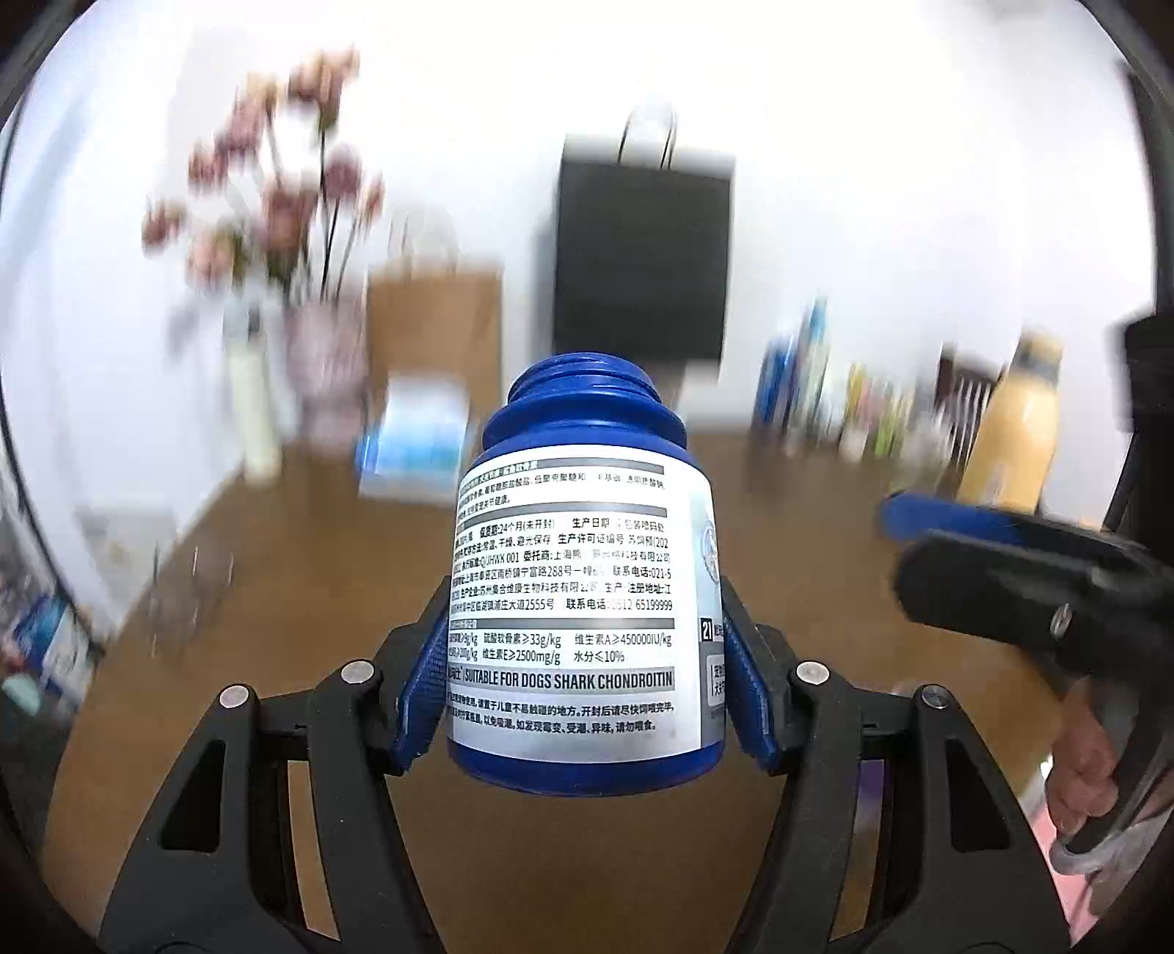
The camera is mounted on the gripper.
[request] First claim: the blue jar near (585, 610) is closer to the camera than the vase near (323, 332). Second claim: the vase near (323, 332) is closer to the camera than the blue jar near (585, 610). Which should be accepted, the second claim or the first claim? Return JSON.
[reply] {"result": "the first claim"}
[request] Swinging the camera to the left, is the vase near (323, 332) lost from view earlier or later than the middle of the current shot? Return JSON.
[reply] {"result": "later"}
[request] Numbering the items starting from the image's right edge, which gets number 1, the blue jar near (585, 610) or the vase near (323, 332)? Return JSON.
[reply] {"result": "the blue jar"}
